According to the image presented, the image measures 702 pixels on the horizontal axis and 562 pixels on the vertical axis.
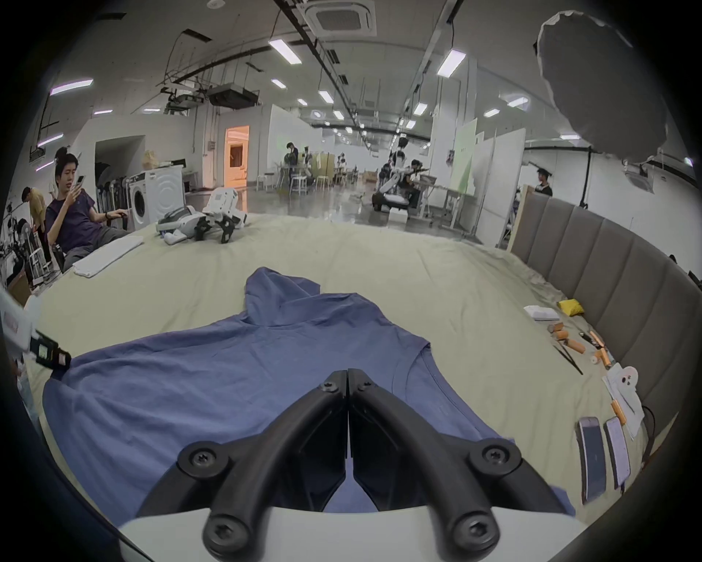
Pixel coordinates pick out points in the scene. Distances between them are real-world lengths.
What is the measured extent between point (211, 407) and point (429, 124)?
307.61 inches

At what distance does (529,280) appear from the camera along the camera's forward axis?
589mm

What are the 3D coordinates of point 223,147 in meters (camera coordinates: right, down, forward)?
(-4.341, -4.546, 5.188)

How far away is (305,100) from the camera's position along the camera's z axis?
204.74 inches

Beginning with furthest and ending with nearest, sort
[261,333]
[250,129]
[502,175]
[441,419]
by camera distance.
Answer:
[250,129], [502,175], [261,333], [441,419]

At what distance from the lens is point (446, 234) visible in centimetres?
299.6

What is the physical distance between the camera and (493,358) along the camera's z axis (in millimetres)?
290

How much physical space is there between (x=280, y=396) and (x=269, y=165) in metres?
7.025

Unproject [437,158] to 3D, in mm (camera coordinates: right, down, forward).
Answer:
(2279, -3257, 4565)

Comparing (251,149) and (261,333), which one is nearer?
(261,333)

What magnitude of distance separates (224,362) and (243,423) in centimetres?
9.3

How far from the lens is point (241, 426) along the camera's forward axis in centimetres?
16.8

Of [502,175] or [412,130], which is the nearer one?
[502,175]

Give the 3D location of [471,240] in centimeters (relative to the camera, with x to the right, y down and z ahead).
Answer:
(187.9, -63.8, 287.3)

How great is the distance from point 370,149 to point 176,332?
7.239m

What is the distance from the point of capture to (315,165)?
5834 millimetres

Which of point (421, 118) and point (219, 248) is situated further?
point (421, 118)

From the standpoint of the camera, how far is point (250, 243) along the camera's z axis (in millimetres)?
599

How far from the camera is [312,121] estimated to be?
5.673 metres

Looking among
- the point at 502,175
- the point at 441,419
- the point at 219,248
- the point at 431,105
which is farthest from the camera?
the point at 431,105

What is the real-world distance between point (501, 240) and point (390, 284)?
2485mm

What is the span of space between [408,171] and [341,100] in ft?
15.738

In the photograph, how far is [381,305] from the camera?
0.395 metres
